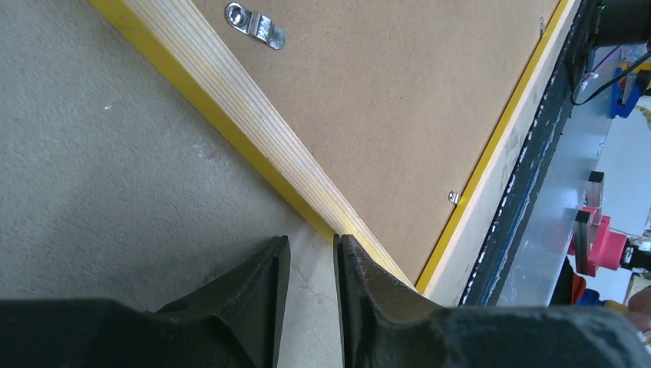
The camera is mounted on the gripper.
> The surface at column 27, row 73 and the surface at column 300, row 258: distance?
0.120m
> I need to know which of the surface at column 242, row 232 and the surface at column 348, row 231 is farther from the camera.
the surface at column 348, row 231
> How far are the surface at column 78, row 153 and the surface at column 569, row 148 from each other?
0.668m
> How much more distant than the surface at column 27, row 73 is the surface at column 300, row 258?
0.082m
> Who's farther from the camera here, the surface at column 78, row 153 or the surface at column 569, row 148?
the surface at column 569, row 148
> What depth would a depth sensor at the camera report for the surface at column 85, row 218?
0.095m
